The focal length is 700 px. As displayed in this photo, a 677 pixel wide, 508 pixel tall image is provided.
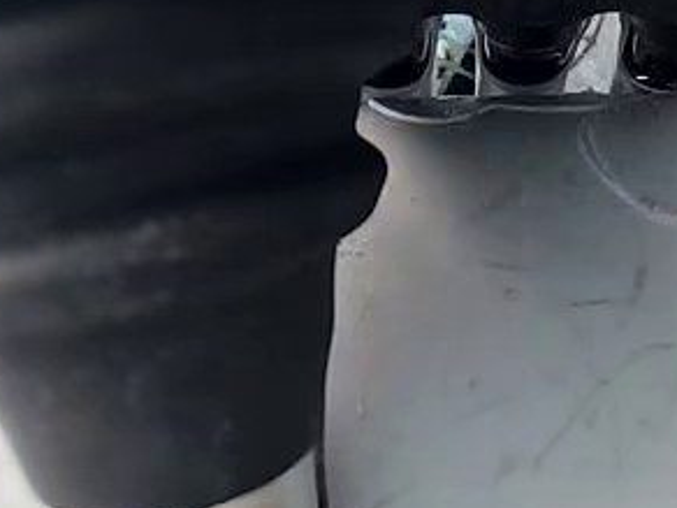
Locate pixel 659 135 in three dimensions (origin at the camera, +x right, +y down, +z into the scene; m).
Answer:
(0.045, -0.016, 0.099)

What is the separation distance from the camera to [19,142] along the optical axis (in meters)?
0.052

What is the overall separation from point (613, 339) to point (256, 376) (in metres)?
0.052

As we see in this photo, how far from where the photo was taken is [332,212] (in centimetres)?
6.2

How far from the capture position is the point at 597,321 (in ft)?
0.301

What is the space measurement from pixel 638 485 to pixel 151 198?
0.240 feet

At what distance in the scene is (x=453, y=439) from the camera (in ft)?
0.296

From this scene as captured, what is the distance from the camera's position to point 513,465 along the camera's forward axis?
3.54 inches

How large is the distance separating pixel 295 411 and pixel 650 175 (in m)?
0.061

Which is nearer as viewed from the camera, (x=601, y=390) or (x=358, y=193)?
(x=358, y=193)

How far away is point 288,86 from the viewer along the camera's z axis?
0.057 m

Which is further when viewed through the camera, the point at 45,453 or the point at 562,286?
the point at 562,286

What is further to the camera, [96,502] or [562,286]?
[562,286]

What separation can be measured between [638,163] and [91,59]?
75mm

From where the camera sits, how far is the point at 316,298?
6.7cm

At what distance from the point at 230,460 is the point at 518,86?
2.84 inches

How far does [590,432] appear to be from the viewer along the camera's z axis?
0.090 meters

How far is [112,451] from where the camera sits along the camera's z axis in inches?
2.52

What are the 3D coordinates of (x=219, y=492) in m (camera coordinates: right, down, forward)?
(-0.012, 0.024, 0.067)

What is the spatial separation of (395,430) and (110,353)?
0.044 metres

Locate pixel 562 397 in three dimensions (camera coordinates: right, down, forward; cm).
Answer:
(3.0, 1.9, 9.1)
